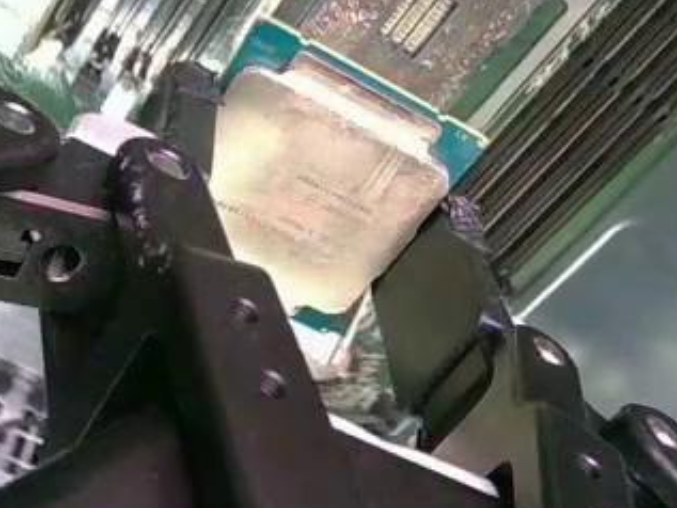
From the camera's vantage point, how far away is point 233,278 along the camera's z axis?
0.293ft

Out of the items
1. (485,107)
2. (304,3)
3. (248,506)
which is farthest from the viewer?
(485,107)

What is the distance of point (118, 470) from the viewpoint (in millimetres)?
69

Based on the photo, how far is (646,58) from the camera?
0.809ft

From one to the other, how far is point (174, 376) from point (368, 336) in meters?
0.223

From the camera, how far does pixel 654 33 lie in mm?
242

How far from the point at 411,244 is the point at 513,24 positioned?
10.8 cm

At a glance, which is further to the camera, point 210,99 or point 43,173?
point 210,99

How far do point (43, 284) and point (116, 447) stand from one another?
0.118ft

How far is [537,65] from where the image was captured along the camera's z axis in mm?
245

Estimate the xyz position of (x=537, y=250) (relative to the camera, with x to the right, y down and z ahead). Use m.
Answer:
(0.064, -0.001, 0.281)

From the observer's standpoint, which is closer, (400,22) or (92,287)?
(92,287)

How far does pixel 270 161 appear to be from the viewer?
142 millimetres

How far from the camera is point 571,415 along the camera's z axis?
112mm

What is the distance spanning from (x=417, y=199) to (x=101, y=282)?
0.063 meters

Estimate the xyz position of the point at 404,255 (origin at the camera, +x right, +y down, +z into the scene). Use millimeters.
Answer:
(12, 0, 155)

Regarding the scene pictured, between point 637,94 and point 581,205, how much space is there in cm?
3.9

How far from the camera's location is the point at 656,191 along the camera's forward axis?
0.870 feet

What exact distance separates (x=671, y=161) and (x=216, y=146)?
17.3cm

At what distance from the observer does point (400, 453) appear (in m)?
0.092

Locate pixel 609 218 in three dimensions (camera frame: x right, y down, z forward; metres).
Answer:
(0.085, -0.011, 0.275)

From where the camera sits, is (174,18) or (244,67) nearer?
(244,67)

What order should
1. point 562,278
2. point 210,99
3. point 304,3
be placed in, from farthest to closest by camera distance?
1. point 562,278
2. point 304,3
3. point 210,99
